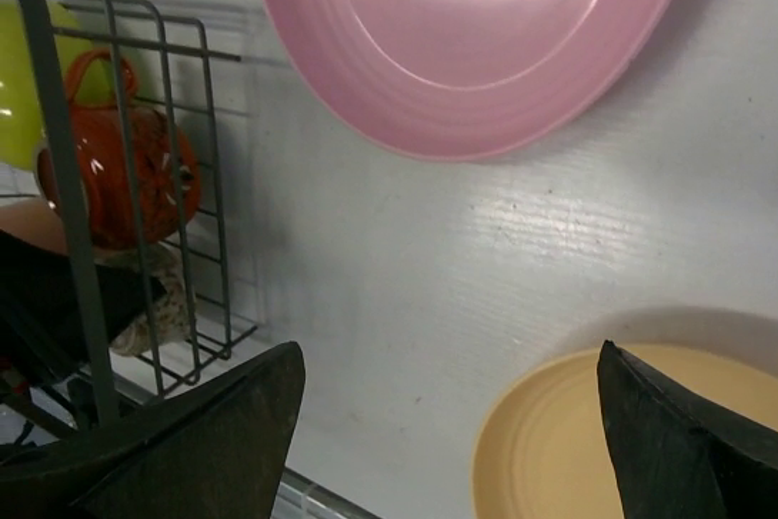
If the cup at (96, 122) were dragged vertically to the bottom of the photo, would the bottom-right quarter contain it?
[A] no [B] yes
[A] no
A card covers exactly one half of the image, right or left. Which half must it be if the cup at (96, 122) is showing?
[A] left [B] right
[B] right
